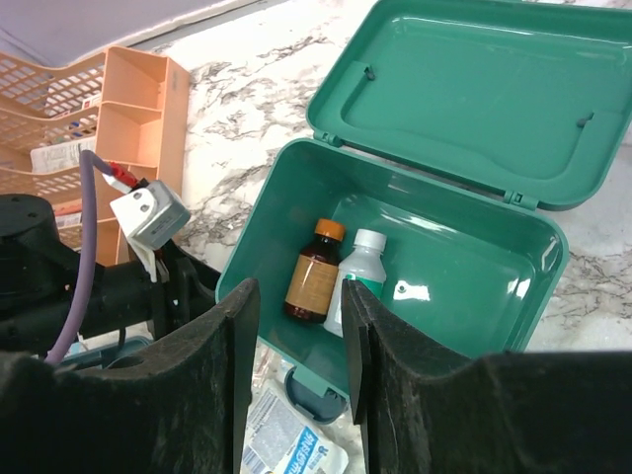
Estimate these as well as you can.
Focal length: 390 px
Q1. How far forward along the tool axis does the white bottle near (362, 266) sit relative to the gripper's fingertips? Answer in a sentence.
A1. Looking down the gripper's axis, the fingertips are behind the white bottle near (362, 266) by 12.3 cm.

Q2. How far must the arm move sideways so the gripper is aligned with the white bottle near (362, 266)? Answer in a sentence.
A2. The left/right displacement of the white bottle near (362, 266) relative to the tool tip is 4.9 cm right.

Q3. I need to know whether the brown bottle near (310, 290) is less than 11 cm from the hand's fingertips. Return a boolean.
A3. False

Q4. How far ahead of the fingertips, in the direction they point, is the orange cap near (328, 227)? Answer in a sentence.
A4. Depth-wise, along the approach, the orange cap near (328, 227) lies in front of the fingers by 16.9 cm.

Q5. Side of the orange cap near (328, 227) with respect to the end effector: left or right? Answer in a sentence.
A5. To line up with the orange cap near (328, 227), the gripper must shift right.

